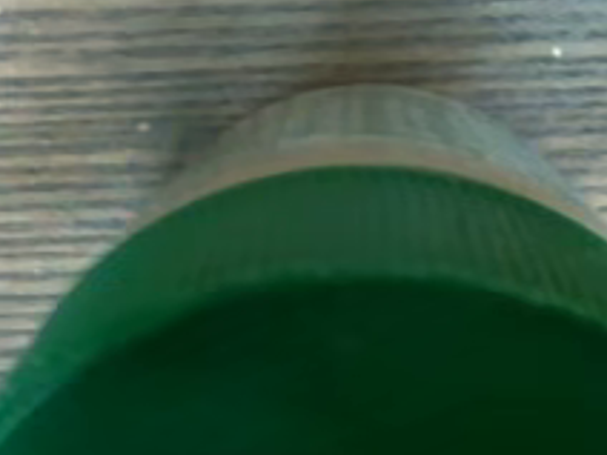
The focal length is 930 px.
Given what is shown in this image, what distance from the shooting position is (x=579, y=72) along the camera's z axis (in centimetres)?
13.2

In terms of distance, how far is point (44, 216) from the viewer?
14.2 centimetres

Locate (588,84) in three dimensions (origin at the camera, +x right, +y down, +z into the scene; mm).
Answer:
(40, -20, 132)

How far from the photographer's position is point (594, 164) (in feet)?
0.442

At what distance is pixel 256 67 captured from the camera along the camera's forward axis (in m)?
0.134

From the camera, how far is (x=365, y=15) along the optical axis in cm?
13.1

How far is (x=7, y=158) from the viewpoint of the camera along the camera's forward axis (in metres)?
0.140

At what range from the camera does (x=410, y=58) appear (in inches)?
5.22

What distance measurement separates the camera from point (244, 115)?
0.136 metres

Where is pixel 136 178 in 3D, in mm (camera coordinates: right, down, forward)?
(-25, -7, 139)

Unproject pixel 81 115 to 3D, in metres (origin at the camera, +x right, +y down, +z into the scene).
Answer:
(-0.033, -0.016, 0.137)

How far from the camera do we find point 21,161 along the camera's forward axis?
0.140m
